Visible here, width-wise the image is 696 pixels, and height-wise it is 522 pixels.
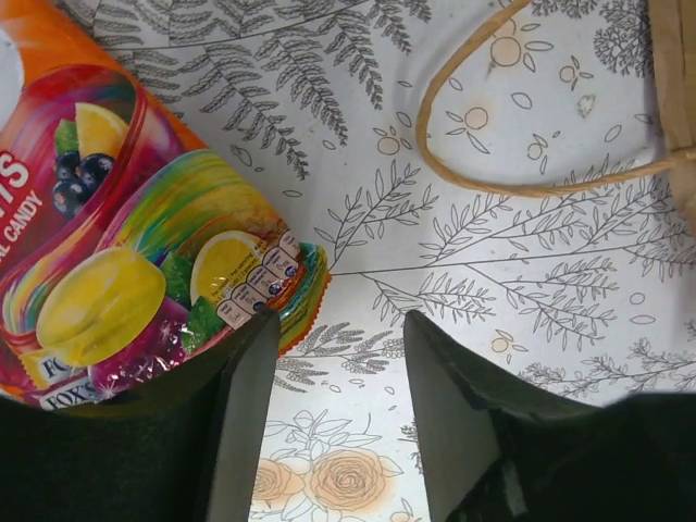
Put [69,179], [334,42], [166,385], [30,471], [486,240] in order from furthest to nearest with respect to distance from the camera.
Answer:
[486,240]
[334,42]
[69,179]
[166,385]
[30,471]

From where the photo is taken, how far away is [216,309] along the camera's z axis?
0.433ft

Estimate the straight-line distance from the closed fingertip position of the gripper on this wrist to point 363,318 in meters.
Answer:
0.032

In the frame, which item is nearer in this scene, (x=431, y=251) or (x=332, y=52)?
(x=332, y=52)

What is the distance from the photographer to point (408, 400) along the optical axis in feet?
0.637

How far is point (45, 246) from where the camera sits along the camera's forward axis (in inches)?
4.95

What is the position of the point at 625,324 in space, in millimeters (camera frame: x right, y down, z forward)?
(122, 26, 186)

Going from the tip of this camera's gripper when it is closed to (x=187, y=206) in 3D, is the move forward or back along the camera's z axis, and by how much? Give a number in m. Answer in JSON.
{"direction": "back", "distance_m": 0.020}

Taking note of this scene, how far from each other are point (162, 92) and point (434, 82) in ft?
0.319

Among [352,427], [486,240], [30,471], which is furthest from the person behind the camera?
[352,427]

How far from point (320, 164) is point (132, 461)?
0.123 meters

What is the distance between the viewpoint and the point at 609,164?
163 millimetres

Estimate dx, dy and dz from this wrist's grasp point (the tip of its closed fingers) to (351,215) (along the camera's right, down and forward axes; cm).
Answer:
(0.4, -3.9, 1.7)

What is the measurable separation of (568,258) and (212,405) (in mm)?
151

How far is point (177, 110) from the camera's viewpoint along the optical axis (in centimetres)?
15.1

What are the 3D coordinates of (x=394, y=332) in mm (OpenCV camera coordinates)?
(19, 28, 183)

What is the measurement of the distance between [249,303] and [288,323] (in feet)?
0.049

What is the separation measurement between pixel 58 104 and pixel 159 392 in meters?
0.095

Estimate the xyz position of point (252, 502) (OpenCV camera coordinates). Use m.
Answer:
(-0.049, 0.118, 0.210)

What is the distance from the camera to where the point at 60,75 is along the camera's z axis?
0.121 metres

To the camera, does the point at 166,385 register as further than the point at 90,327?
No

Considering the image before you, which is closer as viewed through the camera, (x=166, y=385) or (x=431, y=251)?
(x=166, y=385)

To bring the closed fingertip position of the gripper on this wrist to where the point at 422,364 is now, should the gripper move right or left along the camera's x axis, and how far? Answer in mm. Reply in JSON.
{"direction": "right", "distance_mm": 26}

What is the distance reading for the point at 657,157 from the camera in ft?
0.535

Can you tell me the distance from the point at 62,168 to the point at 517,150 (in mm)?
153

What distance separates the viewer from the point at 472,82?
152 millimetres

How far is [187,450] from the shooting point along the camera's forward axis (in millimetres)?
75
